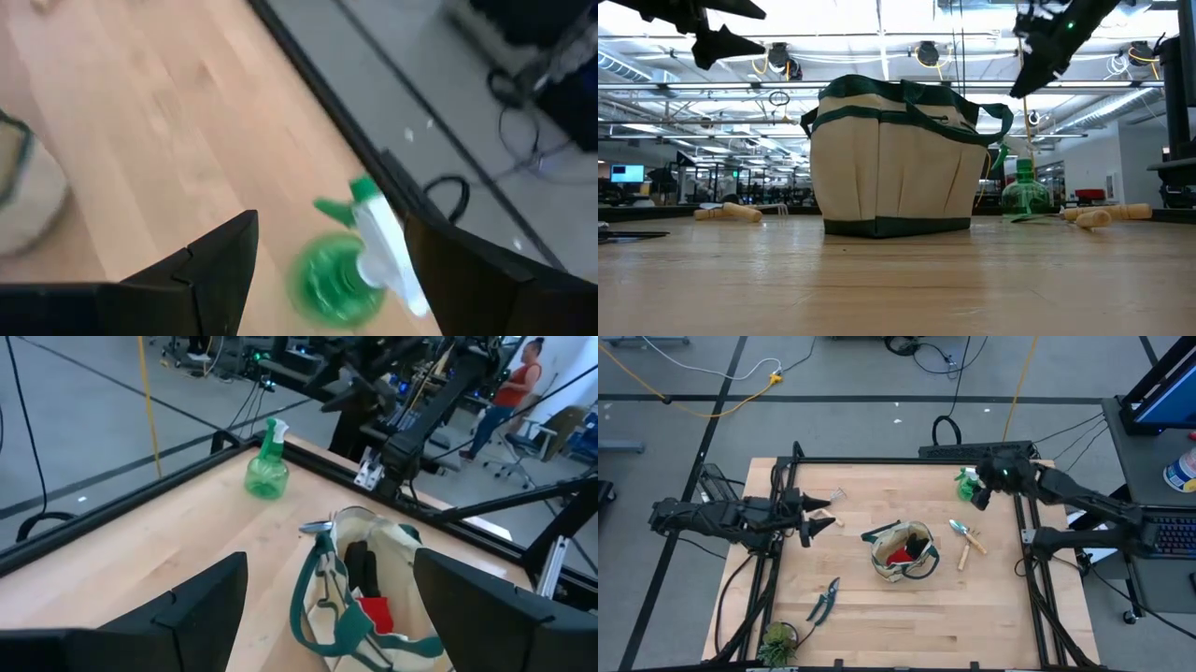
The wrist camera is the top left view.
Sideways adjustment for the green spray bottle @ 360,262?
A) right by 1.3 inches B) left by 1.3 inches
A
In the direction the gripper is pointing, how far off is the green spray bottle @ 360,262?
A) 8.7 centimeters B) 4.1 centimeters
A
